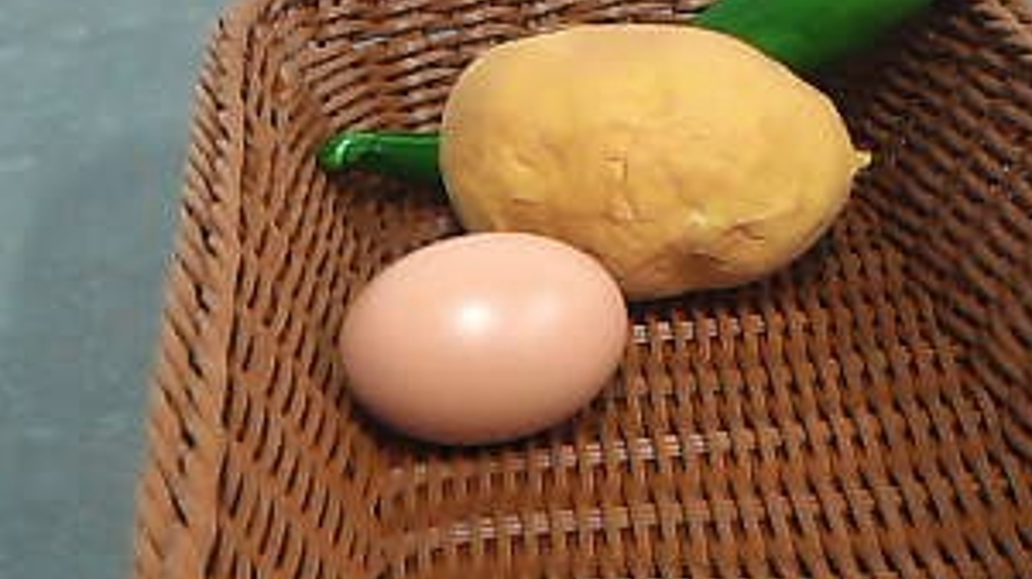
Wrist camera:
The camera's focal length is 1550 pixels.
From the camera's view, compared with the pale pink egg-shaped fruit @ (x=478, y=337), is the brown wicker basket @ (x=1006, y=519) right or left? right
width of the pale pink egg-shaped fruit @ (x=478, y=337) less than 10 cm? yes
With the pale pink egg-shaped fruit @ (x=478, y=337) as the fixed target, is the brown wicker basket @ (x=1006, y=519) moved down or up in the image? up
